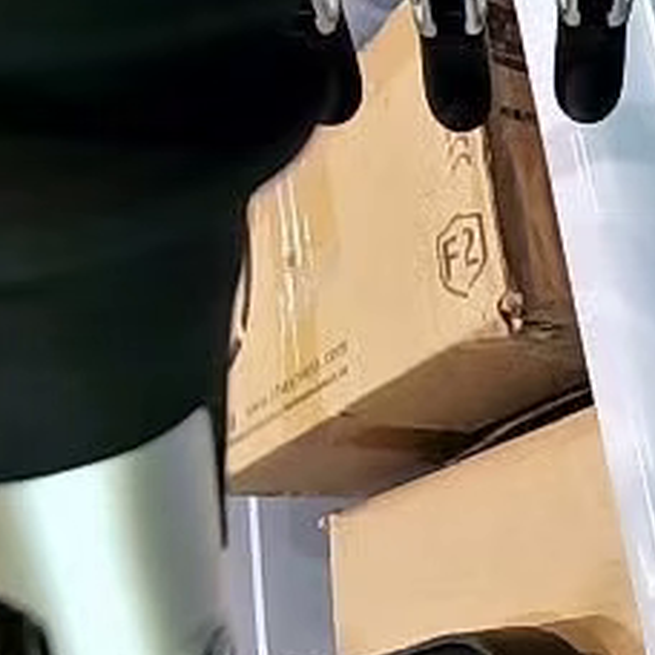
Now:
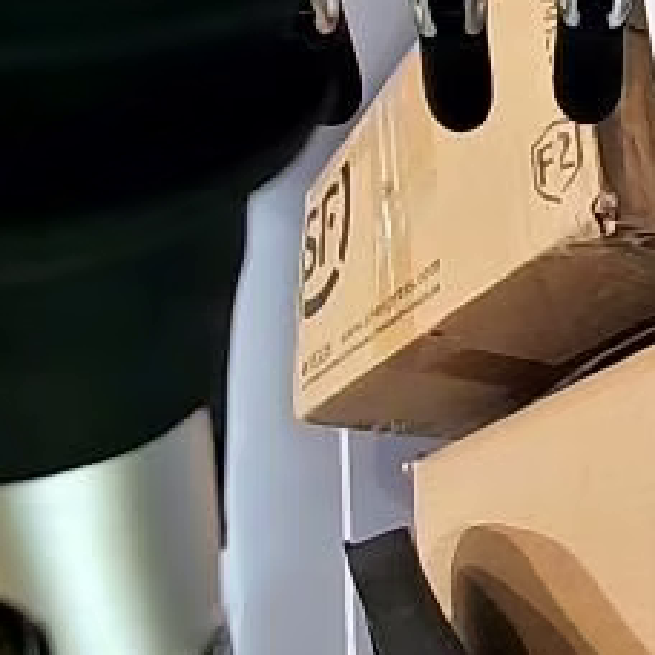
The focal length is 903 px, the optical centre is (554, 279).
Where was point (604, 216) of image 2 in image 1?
[511, 314]
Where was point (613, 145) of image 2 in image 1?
[518, 237]
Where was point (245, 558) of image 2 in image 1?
hidden
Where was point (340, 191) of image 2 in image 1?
hidden
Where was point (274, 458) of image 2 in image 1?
hidden
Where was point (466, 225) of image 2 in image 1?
[372, 310]
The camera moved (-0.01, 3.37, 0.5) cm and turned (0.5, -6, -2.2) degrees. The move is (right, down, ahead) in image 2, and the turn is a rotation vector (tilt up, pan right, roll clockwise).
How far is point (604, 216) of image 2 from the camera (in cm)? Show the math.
Same point in image 1: (511, 314)
Lens distortion: small
Without the rotation = (511, 314) rotated by (-0.5, 6, 2.2) degrees = (604, 322)
Shift in y = 322 - 216 = 106 px
Pixels from centre = 322 - 279 = 43 px
Depth = (focal length * move down - pixels from centre * move ahead) / shift = (903 * 3.37 - 43 * 0.5) / 106 = (3043.11 - 21.5) / 106 = 3021.61 / 106 = 28.5 cm
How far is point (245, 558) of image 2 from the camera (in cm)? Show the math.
Same point in image 1: hidden, so can't triangulate
Depth by eye ~ 49.2 cm
